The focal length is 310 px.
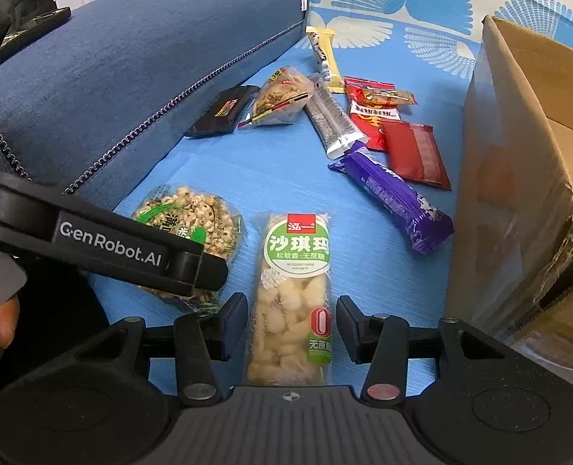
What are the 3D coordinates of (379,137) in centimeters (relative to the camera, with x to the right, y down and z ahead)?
(9.0, -9.2, 28.3)

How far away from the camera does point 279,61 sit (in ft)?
1.481

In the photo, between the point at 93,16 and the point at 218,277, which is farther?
the point at 93,16

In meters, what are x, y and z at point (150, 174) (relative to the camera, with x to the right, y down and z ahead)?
(-0.131, -0.055, 0.277)

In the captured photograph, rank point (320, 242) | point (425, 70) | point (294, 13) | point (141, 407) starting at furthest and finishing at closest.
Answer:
point (294, 13) → point (425, 70) → point (320, 242) → point (141, 407)

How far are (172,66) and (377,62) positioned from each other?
31.2 centimetres

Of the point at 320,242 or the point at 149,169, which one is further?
the point at 149,169

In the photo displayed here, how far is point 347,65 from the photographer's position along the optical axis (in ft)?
1.361

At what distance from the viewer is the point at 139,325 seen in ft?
0.277

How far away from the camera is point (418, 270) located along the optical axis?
0.198 m

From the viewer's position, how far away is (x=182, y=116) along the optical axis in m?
0.312

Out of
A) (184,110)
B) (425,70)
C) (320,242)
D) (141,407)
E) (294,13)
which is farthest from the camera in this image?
(294,13)

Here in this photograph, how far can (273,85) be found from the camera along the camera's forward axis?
11.26 inches

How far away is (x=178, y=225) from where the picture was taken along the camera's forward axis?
0.195 meters

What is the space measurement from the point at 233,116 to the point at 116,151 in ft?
0.410

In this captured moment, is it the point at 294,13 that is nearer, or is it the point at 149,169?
the point at 149,169

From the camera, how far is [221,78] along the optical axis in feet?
1.180

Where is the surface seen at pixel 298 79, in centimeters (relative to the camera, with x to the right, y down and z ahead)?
(1.1, -15.2, 28.2)

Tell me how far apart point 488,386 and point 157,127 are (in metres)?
0.320

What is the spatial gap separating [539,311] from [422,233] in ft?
0.410

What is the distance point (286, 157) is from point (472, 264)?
0.188 meters

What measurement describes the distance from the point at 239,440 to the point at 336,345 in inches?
5.02

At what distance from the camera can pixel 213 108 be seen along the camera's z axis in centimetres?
32.4
